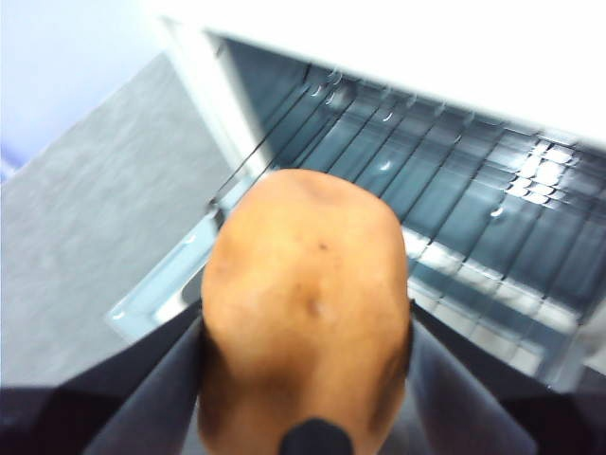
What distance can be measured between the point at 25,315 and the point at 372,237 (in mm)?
428

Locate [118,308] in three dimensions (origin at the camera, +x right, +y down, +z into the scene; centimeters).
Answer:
(-17.3, 7.5, 38.7)

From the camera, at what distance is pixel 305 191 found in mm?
115

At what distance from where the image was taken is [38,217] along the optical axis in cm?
48.2

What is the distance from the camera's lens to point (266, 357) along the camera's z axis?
0.097 metres

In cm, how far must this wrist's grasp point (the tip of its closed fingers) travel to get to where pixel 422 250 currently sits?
19.2

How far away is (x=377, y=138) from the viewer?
0.388m

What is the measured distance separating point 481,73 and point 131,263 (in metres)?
0.363

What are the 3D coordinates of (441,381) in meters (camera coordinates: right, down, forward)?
(0.031, 0.037, 0.102)

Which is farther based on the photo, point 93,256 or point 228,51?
point 93,256

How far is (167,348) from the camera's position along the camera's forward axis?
0.313 feet

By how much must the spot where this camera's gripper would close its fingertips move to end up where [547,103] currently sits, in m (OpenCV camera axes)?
(0.083, -0.069, 0.016)

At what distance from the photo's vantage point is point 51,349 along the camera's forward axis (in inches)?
15.16

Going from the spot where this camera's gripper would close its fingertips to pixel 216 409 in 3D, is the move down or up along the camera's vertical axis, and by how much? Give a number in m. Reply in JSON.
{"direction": "down", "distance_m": 0.019}

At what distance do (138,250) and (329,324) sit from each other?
14.58 inches

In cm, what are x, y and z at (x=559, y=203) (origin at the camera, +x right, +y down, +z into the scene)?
(18.4, -1.7, 31.9)

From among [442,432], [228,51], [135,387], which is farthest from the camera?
[228,51]

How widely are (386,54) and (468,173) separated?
0.634 feet

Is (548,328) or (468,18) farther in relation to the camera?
(548,328)

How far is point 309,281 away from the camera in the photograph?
0.328 ft

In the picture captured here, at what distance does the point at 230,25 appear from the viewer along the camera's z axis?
8.95 inches

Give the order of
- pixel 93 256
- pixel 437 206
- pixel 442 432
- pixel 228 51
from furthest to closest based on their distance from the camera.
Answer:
1. pixel 93 256
2. pixel 437 206
3. pixel 228 51
4. pixel 442 432

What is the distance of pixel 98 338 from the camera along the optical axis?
38.0 cm

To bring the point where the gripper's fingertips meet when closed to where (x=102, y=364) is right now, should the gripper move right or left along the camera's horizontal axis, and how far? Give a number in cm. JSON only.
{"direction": "left", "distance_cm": 4.3}

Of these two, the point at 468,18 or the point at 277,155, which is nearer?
the point at 468,18

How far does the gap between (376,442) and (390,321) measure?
3.0 centimetres

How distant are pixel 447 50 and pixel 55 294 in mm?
414
